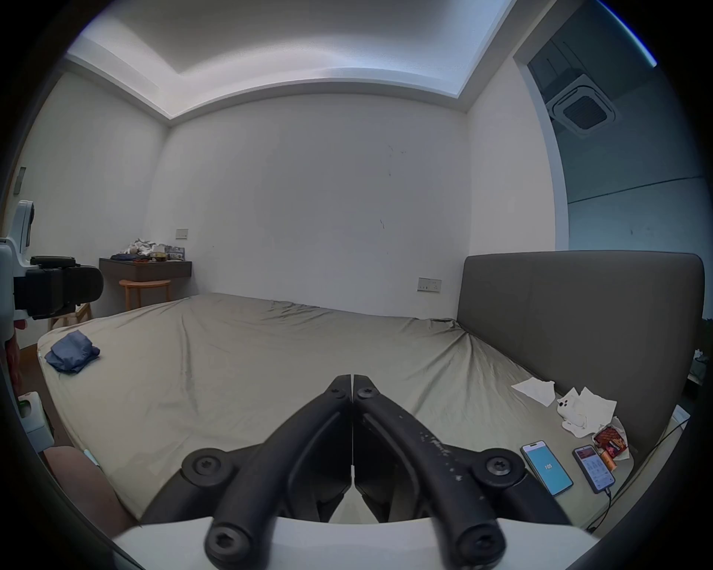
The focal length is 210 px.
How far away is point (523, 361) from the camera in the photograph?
2.221ft

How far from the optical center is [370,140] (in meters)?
1.384

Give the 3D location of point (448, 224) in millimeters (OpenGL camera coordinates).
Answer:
(681, 453, -1433)

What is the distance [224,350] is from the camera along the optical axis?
25.11 inches

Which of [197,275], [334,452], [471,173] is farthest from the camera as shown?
[197,275]

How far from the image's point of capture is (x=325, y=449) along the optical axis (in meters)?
0.061

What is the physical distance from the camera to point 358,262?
147.9cm

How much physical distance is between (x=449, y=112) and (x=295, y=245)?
1.778m

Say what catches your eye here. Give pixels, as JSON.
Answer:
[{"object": "red packet", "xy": [611, 442]}]

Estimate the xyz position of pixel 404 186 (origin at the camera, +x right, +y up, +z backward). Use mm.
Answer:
(354, 726, -1416)

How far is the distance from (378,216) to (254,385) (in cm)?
129.8

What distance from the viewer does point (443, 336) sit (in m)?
1.114

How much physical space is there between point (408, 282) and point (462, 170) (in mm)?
1014

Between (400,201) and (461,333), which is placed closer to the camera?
(461,333)

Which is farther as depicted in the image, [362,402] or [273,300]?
[273,300]

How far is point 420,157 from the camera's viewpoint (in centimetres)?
138.8

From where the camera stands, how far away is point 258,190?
143.9 cm

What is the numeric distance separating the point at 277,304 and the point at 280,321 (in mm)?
376
